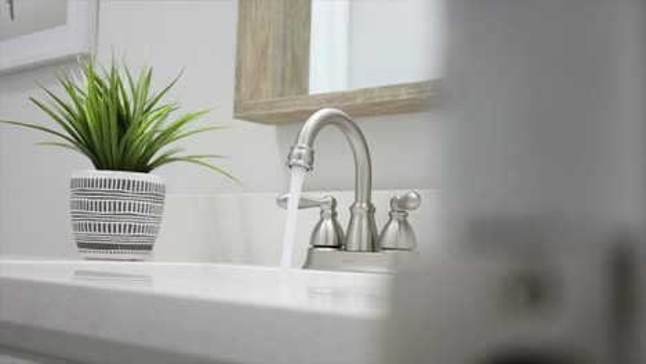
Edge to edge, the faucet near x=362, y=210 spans 0.13 m.
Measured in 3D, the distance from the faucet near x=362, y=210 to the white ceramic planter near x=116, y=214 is 0.33 m.
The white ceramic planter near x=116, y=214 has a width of 0.12 m.
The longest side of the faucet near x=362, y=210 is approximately 0.21 m.
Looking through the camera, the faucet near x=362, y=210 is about 1.26 m away.
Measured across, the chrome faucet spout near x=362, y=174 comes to 0.10 m.
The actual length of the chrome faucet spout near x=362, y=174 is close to 0.18 m.
